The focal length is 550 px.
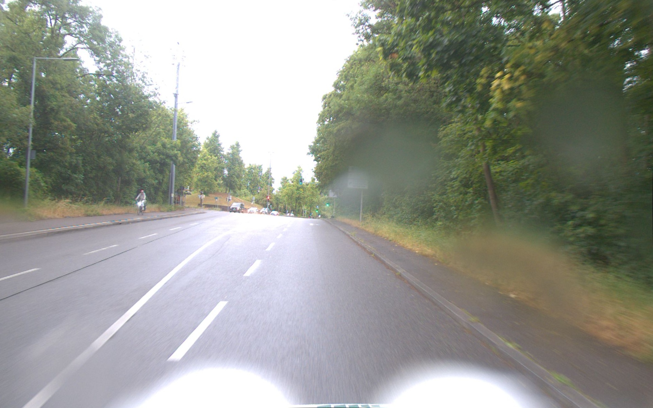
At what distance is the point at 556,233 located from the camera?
11.0 metres

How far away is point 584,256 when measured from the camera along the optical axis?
10.0 m

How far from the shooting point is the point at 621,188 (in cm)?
904

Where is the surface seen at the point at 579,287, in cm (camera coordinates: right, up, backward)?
(319, -107, -709)

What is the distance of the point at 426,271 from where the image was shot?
11.5m

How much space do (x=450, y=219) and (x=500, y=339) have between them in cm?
1453

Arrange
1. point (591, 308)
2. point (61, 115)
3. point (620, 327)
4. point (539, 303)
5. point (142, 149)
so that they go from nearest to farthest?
point (620, 327) → point (591, 308) → point (539, 303) → point (61, 115) → point (142, 149)

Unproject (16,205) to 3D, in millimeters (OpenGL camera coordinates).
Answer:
(-16576, -243, -28901)

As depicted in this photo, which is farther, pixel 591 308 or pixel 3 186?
pixel 3 186

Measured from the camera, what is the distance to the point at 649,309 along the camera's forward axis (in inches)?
228

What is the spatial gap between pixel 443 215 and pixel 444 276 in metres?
9.89

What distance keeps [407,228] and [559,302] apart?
12245 mm

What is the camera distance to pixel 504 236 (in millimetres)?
14027

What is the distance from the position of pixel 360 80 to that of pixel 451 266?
60.7ft

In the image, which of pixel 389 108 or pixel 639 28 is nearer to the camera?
pixel 639 28

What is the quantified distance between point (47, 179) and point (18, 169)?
392 centimetres

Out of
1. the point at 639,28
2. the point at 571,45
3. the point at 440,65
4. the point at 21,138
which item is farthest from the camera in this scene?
the point at 21,138

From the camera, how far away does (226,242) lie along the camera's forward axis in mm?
19055

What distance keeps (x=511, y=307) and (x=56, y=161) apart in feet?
105

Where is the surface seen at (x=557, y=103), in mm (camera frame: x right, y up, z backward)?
(6321, 2597, -15350)

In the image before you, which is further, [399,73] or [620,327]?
[399,73]

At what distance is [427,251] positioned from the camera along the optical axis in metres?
15.7

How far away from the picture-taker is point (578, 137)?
15284 millimetres
